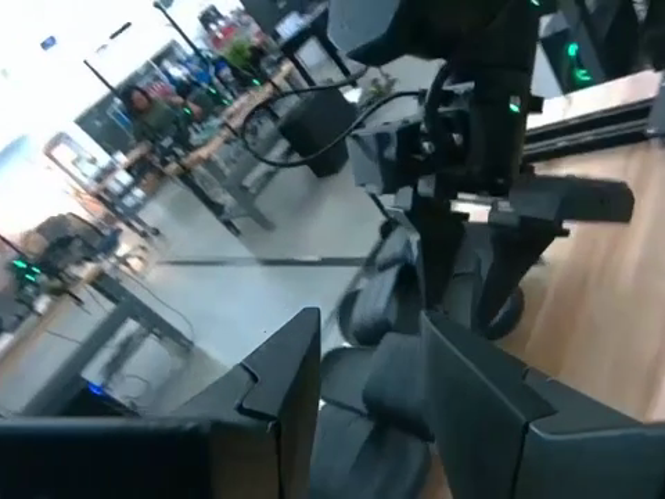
The camera is separated from point x=254, y=72 by 393.2 centimeters.
The extra depth of point x=24, y=119 over point x=653, y=61 is 304.5 centimeters.
In this photo, of point x=579, y=395 and point x=617, y=293, the one closer to the camera is point x=579, y=395.
